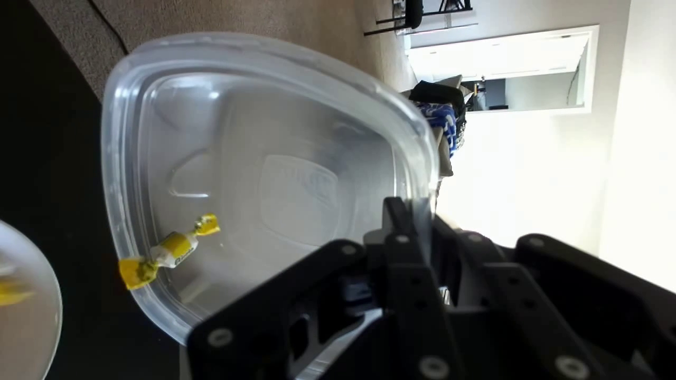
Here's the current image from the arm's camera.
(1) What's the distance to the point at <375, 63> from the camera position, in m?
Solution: 3.61 m, roughly.
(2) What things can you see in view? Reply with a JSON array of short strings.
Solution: ["clear plastic container", "wrapped candy with yellow ends", "white round dish with something yellow in it", "black gripper", "dark tabletop", "carpeted floor", "pile of clothes or fabric", "white-framed opening or mirror", "black metal legs of a piece of furniture", "dark cable"]
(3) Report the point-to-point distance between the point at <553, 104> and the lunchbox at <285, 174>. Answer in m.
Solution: It's about 5.04 m.
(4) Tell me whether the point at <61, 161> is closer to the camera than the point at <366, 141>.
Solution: No.
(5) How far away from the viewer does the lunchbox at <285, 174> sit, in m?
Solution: Roughly 0.21 m from the viewpoint.
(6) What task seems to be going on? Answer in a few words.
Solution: Moving or tipping a plastic container
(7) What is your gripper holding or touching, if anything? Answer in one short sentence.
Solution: The gripper appears to be holding the edge of a clear plastic container.
